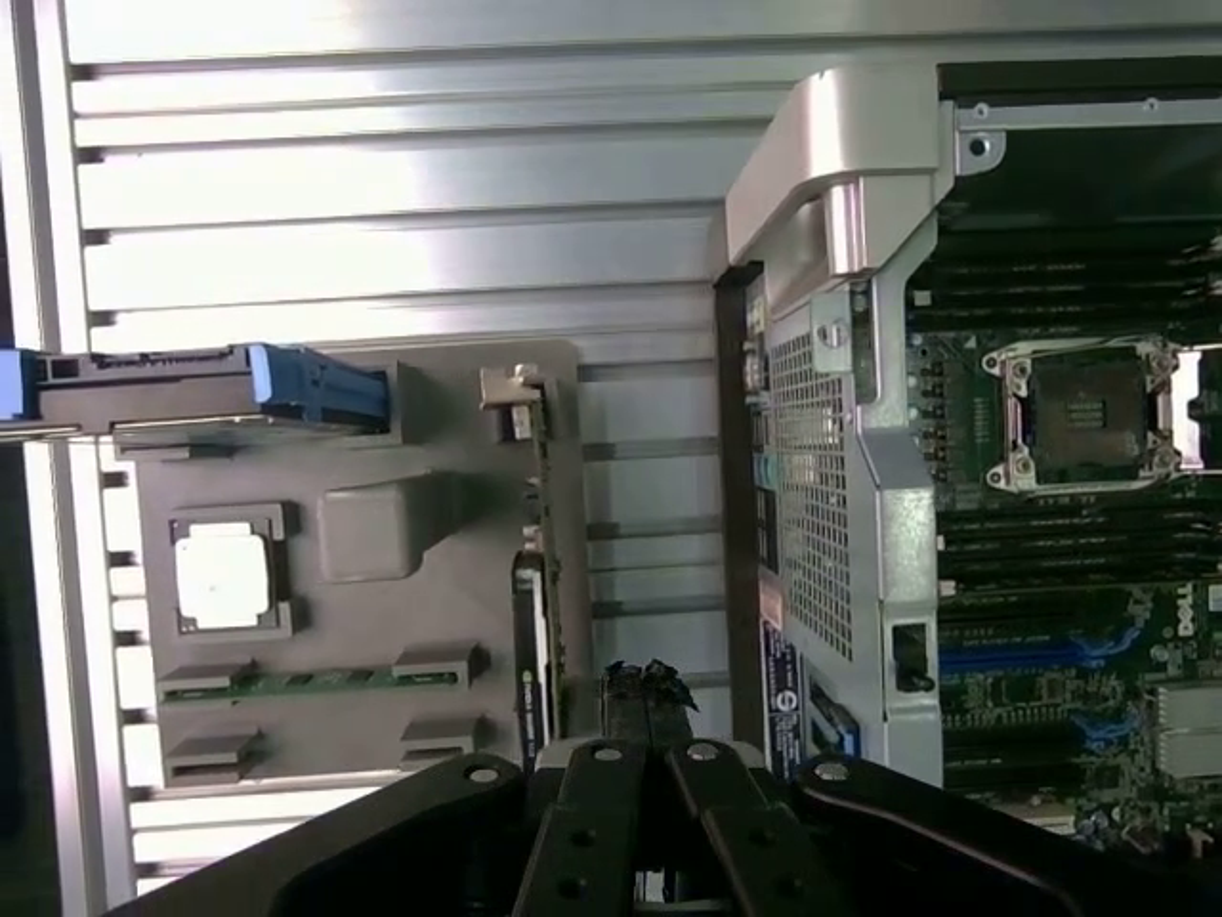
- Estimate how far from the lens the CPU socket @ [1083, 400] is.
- 36.3 centimeters.
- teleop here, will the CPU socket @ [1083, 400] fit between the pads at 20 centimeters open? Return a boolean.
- True
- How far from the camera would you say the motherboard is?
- 36.2 centimeters.
